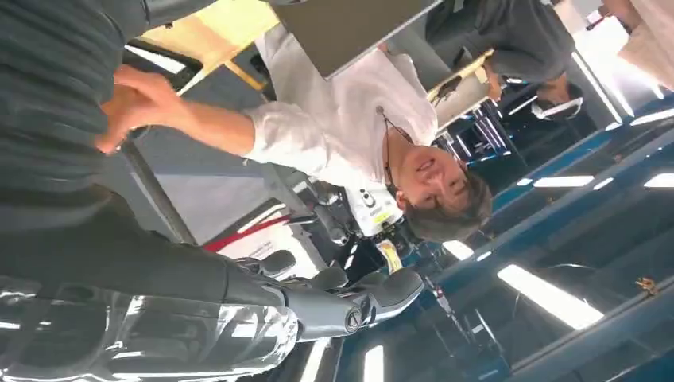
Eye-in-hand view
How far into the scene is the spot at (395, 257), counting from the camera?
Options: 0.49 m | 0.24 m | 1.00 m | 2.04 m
2.04 m
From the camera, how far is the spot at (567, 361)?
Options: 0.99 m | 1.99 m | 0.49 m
1.99 m
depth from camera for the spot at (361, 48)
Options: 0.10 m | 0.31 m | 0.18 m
0.31 m
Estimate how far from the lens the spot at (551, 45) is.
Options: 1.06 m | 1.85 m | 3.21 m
1.85 m
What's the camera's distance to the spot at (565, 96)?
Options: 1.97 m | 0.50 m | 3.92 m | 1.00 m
1.97 m
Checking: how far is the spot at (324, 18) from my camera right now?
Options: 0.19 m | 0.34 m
0.34 m
